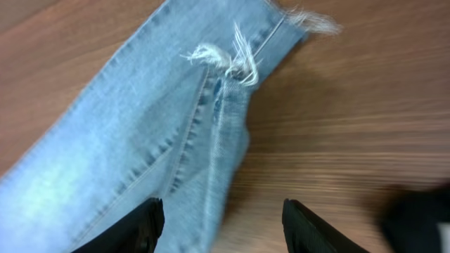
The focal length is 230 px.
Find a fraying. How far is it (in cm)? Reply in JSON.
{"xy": [314, 22], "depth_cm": 17.6}
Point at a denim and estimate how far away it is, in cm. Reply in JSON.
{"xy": [145, 140], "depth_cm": 24.0}
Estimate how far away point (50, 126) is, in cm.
31.4
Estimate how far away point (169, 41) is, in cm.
23.5
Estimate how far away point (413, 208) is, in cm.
13.5
